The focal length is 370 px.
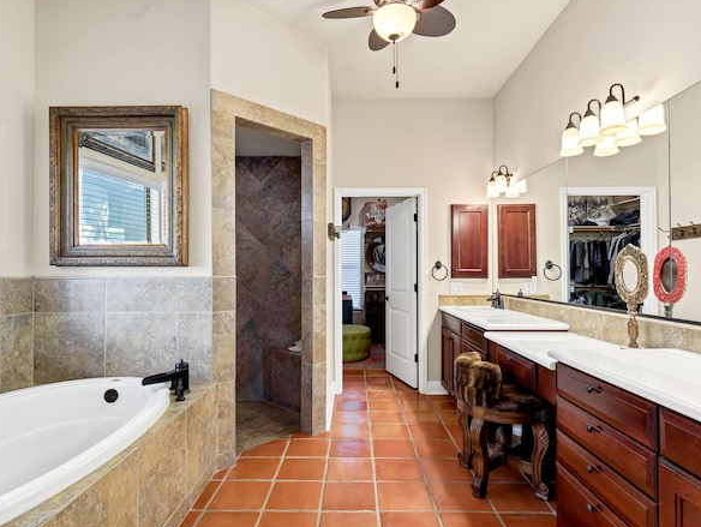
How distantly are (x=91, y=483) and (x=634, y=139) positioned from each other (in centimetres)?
277

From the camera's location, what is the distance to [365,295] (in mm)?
6406

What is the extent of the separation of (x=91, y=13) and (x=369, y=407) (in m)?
3.56

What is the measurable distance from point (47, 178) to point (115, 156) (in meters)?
0.43

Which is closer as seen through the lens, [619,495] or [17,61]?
[619,495]

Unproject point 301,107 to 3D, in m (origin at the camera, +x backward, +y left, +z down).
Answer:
(-2.77, 0.36, -1.18)

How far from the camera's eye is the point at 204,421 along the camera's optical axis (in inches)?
84.8

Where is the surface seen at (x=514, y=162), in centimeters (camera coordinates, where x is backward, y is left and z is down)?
(-336, -152, -93)

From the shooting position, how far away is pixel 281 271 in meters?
3.82

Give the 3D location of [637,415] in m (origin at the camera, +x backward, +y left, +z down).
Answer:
(-1.15, -0.91, 0.48)

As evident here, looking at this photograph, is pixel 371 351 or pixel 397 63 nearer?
pixel 397 63

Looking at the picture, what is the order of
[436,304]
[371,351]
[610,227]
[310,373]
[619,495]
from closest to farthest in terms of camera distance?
[619,495] < [610,227] < [310,373] < [436,304] < [371,351]

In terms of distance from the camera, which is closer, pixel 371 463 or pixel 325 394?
pixel 371 463

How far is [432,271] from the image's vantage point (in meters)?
3.76

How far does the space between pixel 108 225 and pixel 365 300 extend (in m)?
4.55

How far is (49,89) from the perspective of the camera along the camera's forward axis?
2318mm

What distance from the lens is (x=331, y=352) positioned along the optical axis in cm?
359

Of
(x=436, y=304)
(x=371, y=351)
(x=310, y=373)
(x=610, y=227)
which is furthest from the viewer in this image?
(x=371, y=351)

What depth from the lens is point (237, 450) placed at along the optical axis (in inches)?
101

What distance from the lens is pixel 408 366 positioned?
157 inches

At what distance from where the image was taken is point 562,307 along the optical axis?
2.52 m

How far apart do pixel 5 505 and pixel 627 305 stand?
256cm

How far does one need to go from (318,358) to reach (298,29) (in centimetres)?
248
